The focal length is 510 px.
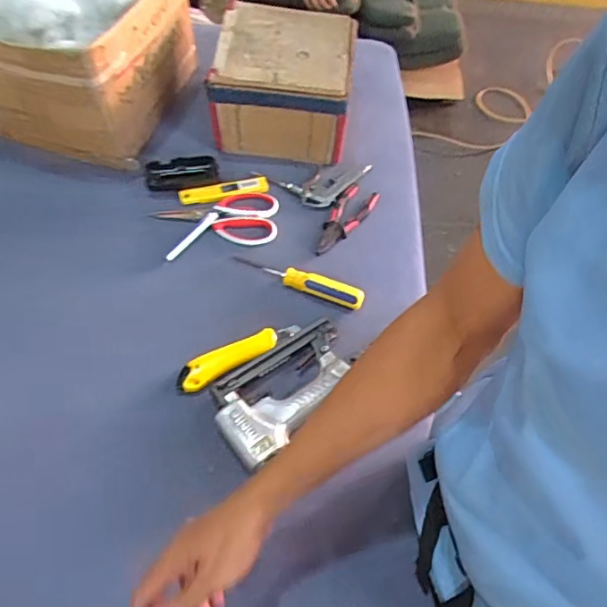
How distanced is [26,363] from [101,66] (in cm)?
40.6

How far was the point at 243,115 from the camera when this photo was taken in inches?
31.23

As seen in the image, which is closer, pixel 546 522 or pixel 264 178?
pixel 546 522

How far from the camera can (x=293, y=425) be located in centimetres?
58.8

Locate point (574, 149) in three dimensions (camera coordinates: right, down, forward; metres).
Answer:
(0.133, -0.075, 0.250)

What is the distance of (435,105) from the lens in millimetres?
1875

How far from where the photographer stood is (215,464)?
577 mm

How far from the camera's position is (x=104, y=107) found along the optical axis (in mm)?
766

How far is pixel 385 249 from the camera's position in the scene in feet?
2.449

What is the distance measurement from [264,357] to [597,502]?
432mm

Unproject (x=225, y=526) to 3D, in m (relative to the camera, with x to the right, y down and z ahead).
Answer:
(-0.066, 0.189, 0.427)

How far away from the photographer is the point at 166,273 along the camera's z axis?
2.403 ft

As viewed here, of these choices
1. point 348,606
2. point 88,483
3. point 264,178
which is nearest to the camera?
point 348,606

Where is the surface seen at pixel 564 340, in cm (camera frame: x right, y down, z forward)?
(13.9, 2.0, 26.7)

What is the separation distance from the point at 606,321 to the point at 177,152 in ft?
2.436

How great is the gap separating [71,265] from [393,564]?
564 mm

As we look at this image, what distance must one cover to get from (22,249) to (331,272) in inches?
16.67

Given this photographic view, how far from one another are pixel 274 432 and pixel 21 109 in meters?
0.621

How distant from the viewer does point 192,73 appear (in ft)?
3.111

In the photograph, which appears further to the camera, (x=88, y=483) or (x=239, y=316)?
(x=239, y=316)

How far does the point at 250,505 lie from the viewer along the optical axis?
42.9 cm

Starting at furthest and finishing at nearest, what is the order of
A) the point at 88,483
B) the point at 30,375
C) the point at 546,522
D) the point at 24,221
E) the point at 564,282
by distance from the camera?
1. the point at 24,221
2. the point at 30,375
3. the point at 88,483
4. the point at 546,522
5. the point at 564,282

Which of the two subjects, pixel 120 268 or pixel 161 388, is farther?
pixel 120 268
